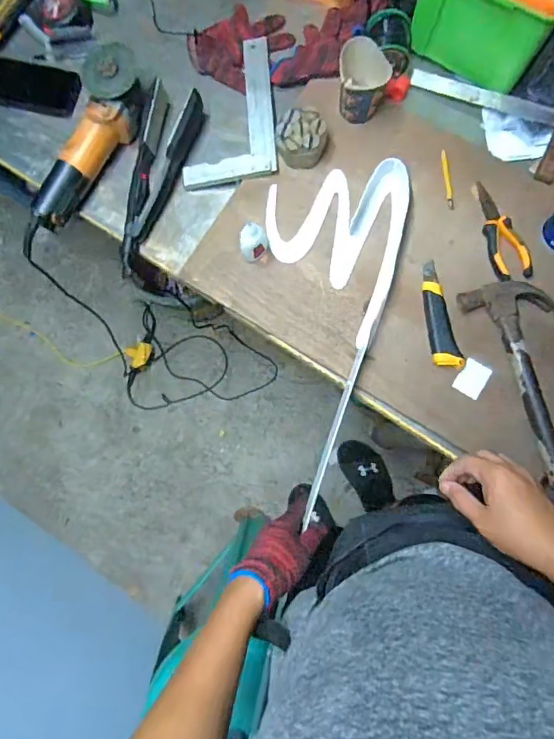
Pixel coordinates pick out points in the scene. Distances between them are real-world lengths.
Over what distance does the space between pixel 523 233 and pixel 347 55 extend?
382 millimetres

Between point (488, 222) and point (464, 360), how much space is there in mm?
214

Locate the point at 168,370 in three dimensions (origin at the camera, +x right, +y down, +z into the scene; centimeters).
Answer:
(-33.6, 0.3, 148.2)

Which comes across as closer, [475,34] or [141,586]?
[475,34]

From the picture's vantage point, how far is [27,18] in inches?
31.78

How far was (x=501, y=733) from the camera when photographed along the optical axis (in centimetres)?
25.7

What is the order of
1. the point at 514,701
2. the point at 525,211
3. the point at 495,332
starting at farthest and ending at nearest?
the point at 525,211, the point at 495,332, the point at 514,701

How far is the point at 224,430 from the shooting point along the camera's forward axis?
4.782 ft

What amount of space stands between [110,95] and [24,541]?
4.017 feet

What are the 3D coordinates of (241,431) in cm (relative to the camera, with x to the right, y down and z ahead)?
(-10.9, 18.9, 146.0)

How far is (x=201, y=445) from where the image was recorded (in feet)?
4.756

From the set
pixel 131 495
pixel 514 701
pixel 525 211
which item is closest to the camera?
pixel 514 701

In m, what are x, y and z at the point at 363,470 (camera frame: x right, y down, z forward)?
(0.251, 0.294, 1.391)

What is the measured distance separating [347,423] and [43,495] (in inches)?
36.62

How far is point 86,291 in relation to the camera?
1495mm

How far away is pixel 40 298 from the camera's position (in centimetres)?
155.3

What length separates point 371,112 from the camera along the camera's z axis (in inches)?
29.81

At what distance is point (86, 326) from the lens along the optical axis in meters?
1.493

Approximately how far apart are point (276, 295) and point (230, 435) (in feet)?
2.664

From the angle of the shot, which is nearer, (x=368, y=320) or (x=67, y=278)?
(x=368, y=320)

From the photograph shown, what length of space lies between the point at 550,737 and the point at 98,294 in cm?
149.0

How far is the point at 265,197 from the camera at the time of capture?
0.741m

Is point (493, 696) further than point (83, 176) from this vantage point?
No
